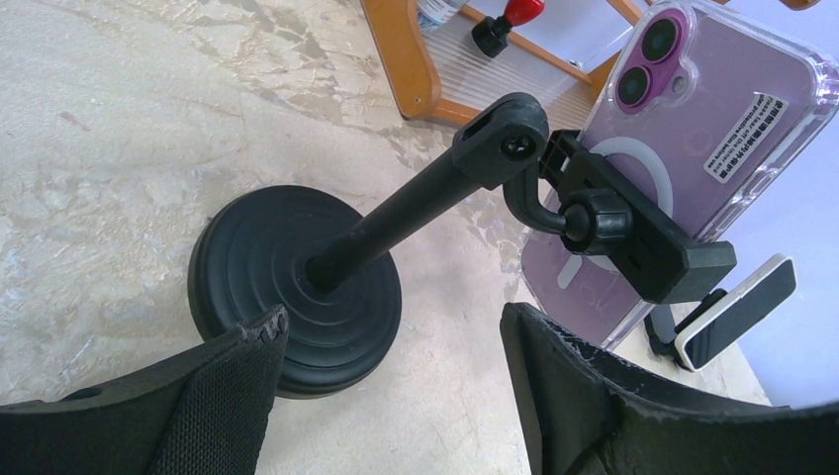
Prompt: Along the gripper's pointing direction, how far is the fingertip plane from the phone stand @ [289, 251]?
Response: 2.2 inches

